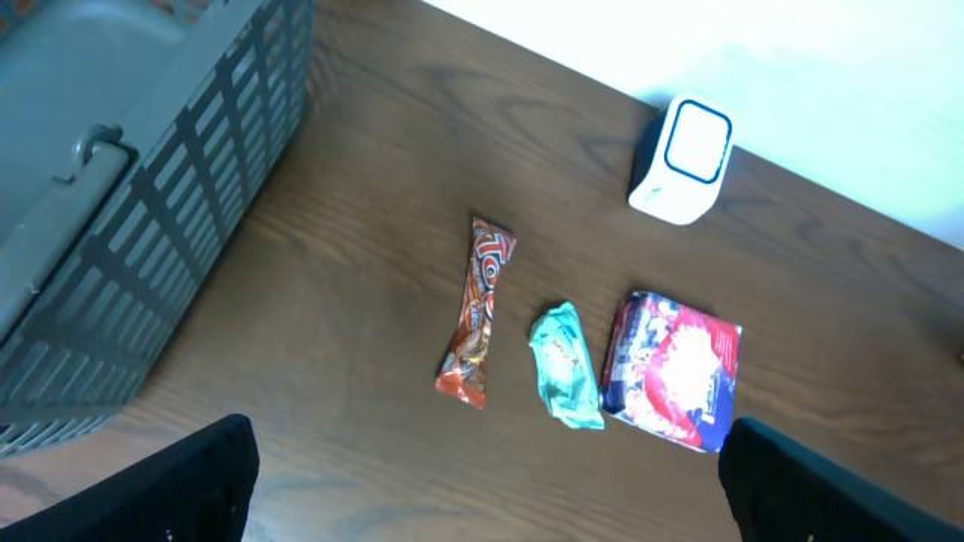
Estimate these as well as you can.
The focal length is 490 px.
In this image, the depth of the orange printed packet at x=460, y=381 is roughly 44.3 cm.
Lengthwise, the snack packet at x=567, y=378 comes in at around 11.4 cm.
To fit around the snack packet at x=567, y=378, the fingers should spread 5.2 cm.
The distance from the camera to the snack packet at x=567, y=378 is 46.2 cm.
